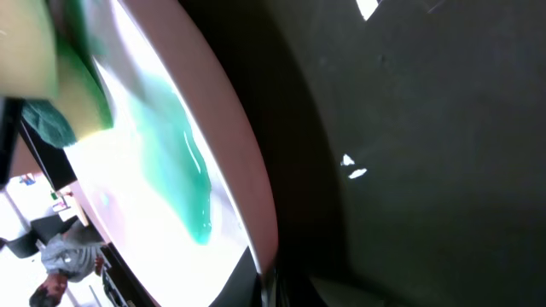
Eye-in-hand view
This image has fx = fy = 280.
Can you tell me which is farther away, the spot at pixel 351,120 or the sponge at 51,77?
The sponge at 51,77

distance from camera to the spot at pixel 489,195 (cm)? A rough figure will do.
5 cm

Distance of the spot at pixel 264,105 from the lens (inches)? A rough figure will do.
3 in

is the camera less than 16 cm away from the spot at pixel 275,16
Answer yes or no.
Yes

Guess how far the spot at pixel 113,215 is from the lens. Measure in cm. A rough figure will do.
20 cm

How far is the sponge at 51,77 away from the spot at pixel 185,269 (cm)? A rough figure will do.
11 cm

